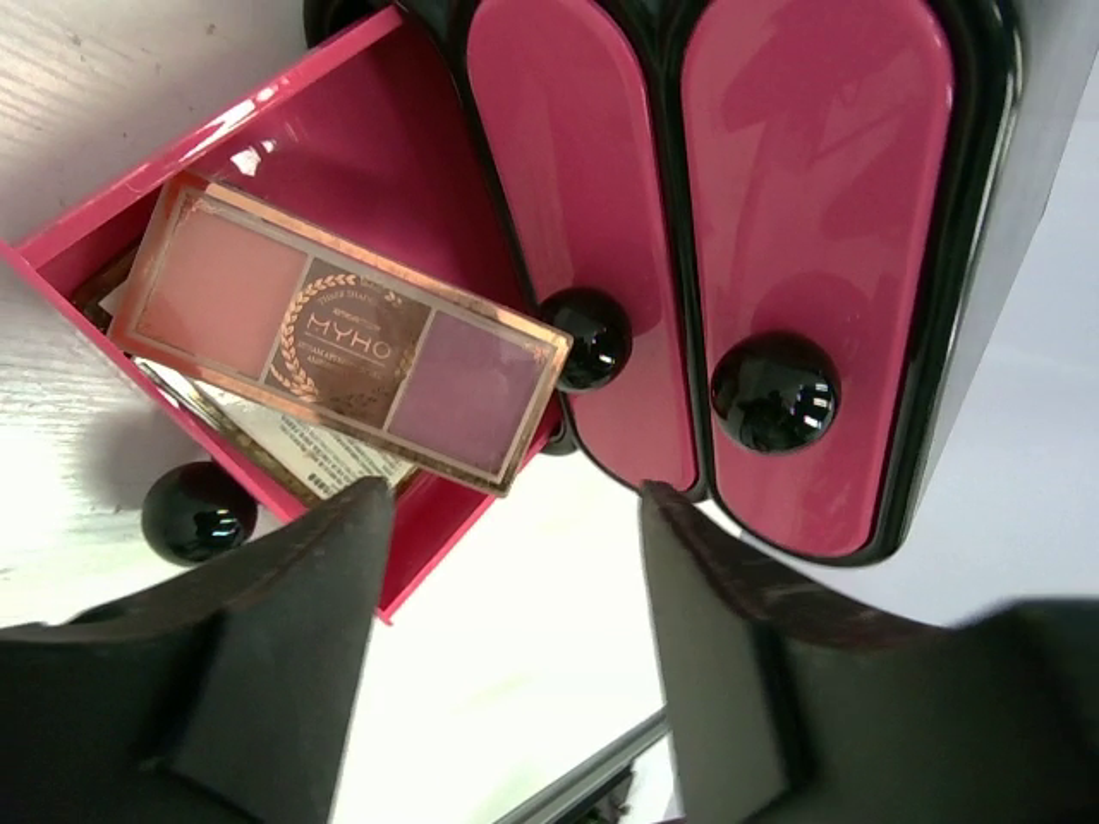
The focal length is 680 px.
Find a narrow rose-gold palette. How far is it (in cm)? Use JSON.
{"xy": [246, 299], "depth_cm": 16.5}
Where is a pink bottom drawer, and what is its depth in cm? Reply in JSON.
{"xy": [352, 141], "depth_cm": 21.1}
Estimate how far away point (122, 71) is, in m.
0.166
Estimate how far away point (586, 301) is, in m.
0.188
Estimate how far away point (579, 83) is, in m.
0.147
